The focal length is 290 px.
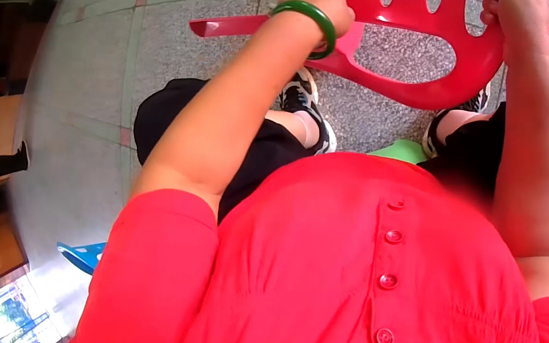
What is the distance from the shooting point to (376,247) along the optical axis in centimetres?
19.9

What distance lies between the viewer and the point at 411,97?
42.5cm

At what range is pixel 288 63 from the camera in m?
0.26

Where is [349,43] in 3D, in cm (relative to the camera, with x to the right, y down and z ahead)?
(15.8, -28.5, 59.1)

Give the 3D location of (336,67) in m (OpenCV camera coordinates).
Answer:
(0.138, -0.244, 0.642)

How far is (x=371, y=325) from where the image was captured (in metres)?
0.15

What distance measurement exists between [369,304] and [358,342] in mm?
26

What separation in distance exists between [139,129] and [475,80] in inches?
19.53

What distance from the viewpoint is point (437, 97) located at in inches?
14.29

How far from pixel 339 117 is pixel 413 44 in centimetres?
27.3

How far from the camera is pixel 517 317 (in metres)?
0.12

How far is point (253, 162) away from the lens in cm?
43.5

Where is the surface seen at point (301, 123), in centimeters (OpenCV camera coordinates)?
(5.9, -10.9, 65.5)

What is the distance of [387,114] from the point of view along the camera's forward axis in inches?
27.04

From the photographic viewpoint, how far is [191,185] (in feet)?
0.82
